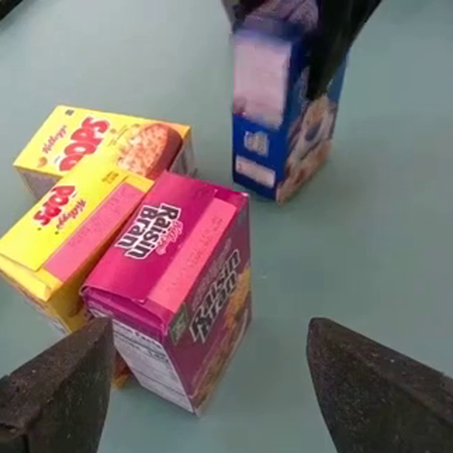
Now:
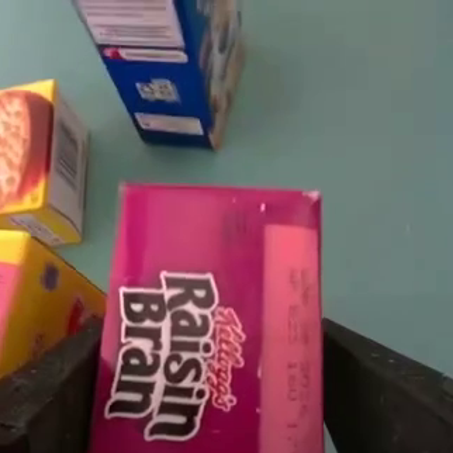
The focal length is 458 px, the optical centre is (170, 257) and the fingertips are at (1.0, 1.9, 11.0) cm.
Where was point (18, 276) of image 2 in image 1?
[143, 198]
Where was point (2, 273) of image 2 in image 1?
[135, 194]
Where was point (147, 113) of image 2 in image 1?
[243, 157]
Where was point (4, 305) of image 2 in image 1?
[131, 207]
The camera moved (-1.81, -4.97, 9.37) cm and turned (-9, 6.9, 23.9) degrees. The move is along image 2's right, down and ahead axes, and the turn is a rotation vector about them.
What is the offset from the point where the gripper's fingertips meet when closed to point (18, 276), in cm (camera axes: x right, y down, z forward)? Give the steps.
In image 1: (143, 198)
Lens distortion: small
Without the rotation = (143, 198) rotated by (9, -6.9, -23.9) degrees = (49, 152)
Disparity in y = 152 − 276 = -124 px
Pixels from centre = 152 − 257 = -105 px
Depth = (focal length × move down − pixels from centre × move ahead) / disparity = (458 × (-4.97) − (-105) × 9.37) / (-124) = (-2276.26 − (-983.85)) / (-124) = -1292.41 / (-124) = 10.4 cm
Right of the camera = (x − centre x) × depth / focal length = (18 − 170) × 10.4 / 458 = -3.5 cm
Down from the camera = (y − centre y) × depth / focal length = (276 − 257) × 10.4 / 458 = 0.4 cm
Offset = (right, down, depth) − fingertips = (-3.5, 0.4, 10.4) − (1.0, 1.9, 11.0) = (-4.5, -1.5, -0.6) cm
Would closing now pinch that exact spot? maybe
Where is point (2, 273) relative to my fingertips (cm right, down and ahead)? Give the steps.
In image 1: (135, 194)
Lens distortion: small
Without the rotation = (135, 194) rotated by (9, -6.9, -23.9) degrees = (39, 151)
Disparity in y = 151 − 273 = -122 px
Pixels from centre = 151 − 257 = -106 px
Depth = (focal length × move down − pixels from centre × move ahead) / disparity = (458 × (-4.97) − (-106) × 9.37) / (-122) = (-2276.26 − (-993.22)) / (-122) = -1283.04 / (-122) = 10.5 cm
Right of the camera = (x − centre x) × depth / focal length = (2 − 170) × 10.5 / 458 = -3.9 cm
Down from the camera = (y − centre y) × depth / focal length = (273 − 257) × 10.5 / 458 = 0.4 cm
Offset = (right, down, depth) − fingertips = (-3.9, 0.4, 10.5) − (1.0, 1.9, 11.0) = (-4.9, -1.5, -0.5) cm
Would closing now pinch that exact spot? maybe
